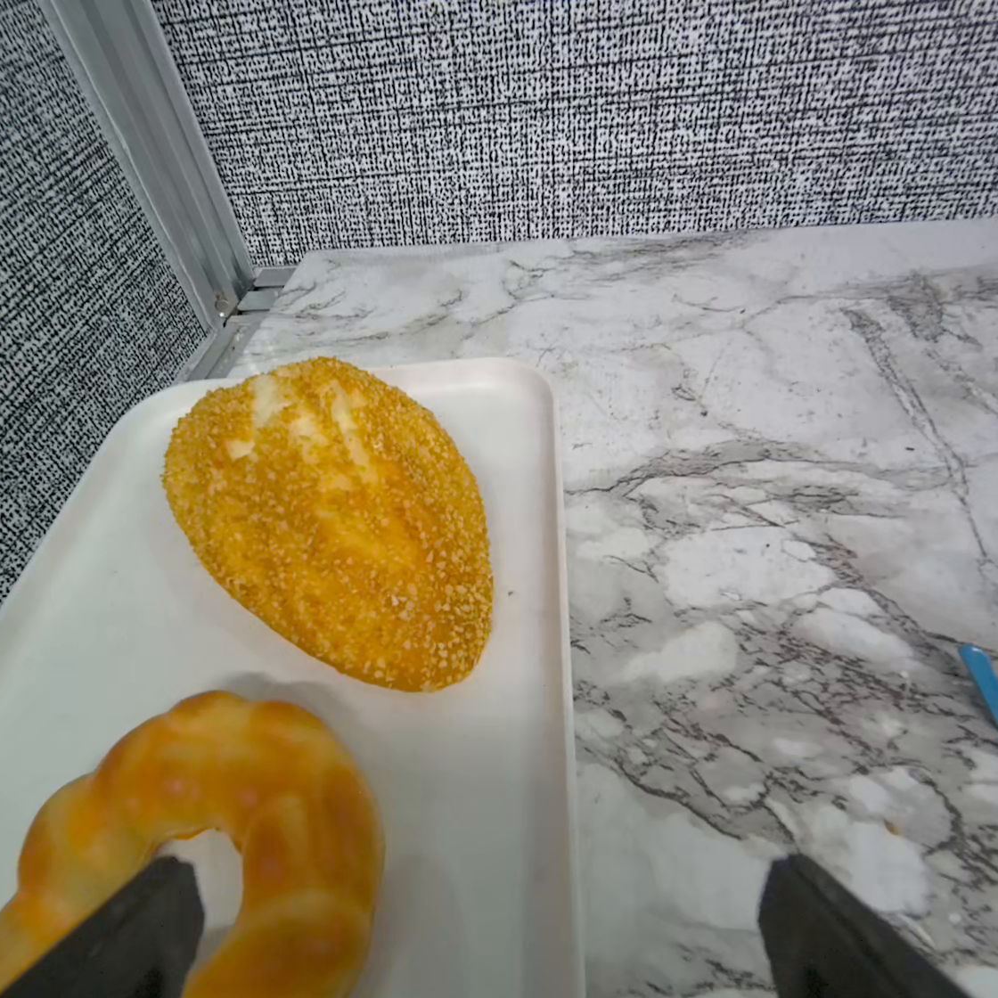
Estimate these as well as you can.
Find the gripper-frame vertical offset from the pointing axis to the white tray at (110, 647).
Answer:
Down: 0.046 meters.
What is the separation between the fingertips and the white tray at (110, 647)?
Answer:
Approx. 0.188 meters.
